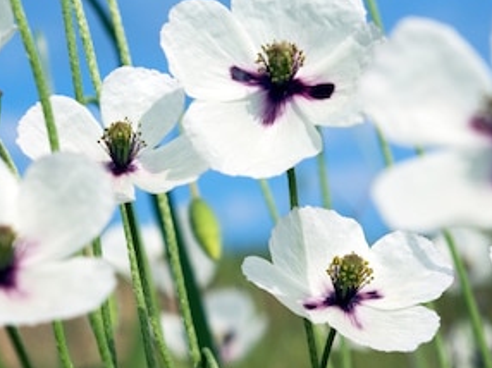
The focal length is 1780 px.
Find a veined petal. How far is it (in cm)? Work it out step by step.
Location: (248, 138)
Edge pixels: (183, 126), (319, 150)
Apparent size = √((319 - 183)² + (150 - 126)²) = 138 px
Real size ≈ 3.2 cm
Depth = focal length × real size / apparent size = 1780 × 3.2 / 138 = 41.3 cm
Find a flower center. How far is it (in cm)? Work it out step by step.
Location: (281, 78)
Edge pixels: (233, 66), (331, 95)
Apparent size = √((331 - 233)² + (95 - 66)²) = 102 px
Real size ≈ 2.4 cm
Depth = focal length × real size / apparent size = 1780 × 2.4 / 102 = 41.9 cm
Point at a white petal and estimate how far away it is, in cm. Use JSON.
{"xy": [47, 293], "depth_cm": 34.5}
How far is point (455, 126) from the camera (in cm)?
32.6
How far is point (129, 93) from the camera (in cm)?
42.8
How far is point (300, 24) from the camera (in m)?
0.42
